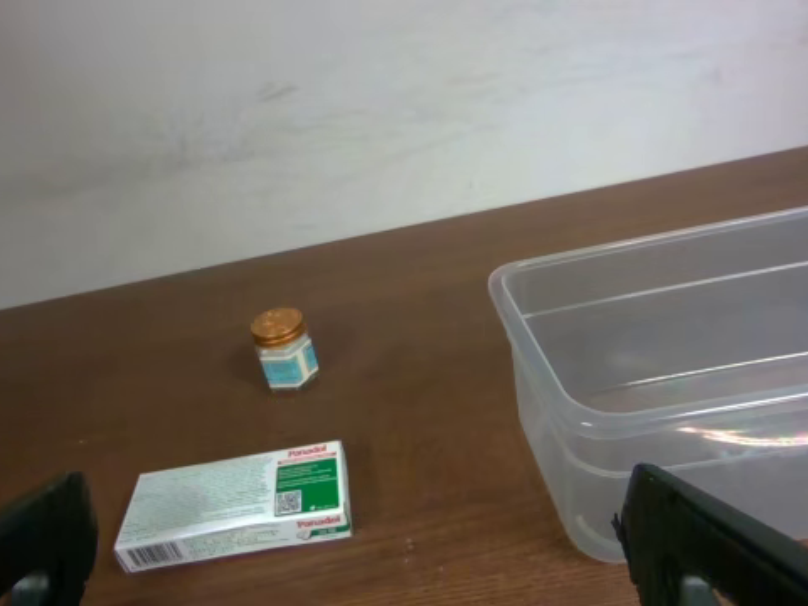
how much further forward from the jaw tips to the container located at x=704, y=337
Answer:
0.213 meters
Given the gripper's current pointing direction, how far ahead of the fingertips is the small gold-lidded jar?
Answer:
0.267 meters
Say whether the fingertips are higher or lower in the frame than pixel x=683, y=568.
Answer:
higher
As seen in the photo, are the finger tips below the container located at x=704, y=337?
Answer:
yes
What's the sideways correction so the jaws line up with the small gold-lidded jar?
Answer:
0.058 meters left
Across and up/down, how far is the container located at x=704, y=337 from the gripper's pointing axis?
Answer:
0.204 meters right / 0.088 meters down
